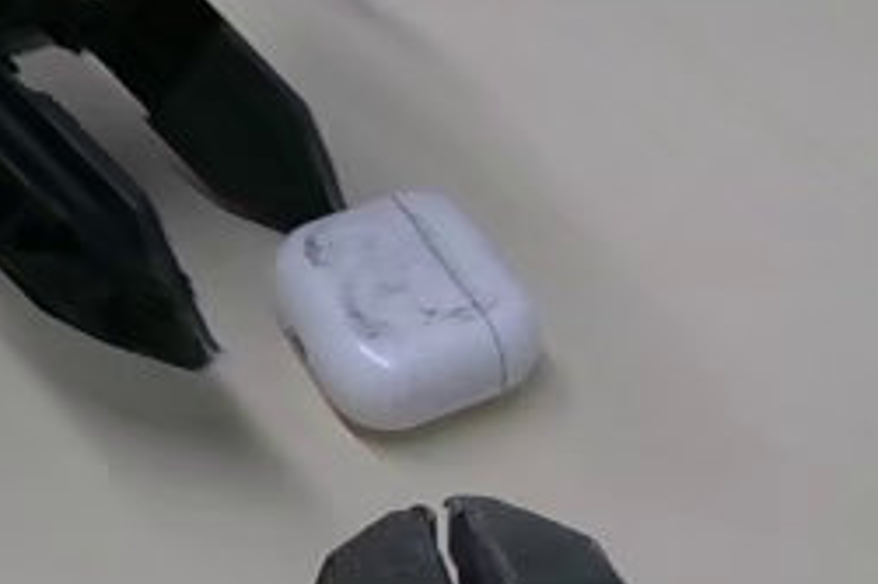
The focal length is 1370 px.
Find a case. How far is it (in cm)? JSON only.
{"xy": [411, 305], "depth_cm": 26.0}
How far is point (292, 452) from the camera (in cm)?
25.6
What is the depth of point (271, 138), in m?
0.29
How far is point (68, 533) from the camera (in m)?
0.24
